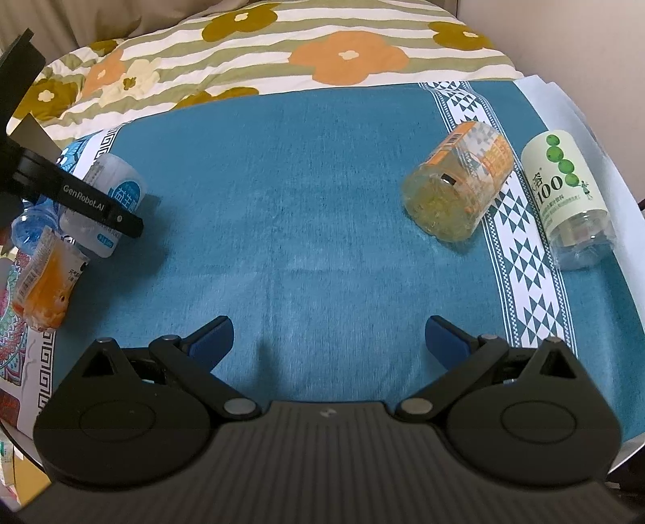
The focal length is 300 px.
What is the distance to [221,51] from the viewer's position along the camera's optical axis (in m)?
0.682

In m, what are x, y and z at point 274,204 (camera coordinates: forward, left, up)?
(0.234, 0.041, 0.036)

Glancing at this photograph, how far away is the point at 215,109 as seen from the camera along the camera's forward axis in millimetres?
298

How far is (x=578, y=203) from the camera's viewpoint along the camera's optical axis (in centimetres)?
15.9

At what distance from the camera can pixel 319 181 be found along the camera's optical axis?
242 mm

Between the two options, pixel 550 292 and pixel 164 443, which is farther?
pixel 550 292

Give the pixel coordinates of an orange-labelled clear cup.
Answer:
(459,184)

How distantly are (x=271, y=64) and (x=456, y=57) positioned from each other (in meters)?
0.471

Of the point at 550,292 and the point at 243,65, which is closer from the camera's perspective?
the point at 550,292

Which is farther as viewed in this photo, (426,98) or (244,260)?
(426,98)

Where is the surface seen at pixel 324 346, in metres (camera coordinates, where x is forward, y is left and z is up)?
(0.186, 0.001, -0.062)

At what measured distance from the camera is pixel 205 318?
197mm

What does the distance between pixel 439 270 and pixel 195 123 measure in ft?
0.937

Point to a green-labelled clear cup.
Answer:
(569, 197)

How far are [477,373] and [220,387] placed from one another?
0.215 ft

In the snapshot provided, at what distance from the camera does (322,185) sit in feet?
0.788

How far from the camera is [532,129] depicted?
0.264m

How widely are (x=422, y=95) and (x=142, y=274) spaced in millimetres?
329

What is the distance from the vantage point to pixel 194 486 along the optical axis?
0.033 m

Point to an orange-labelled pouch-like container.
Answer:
(44, 282)
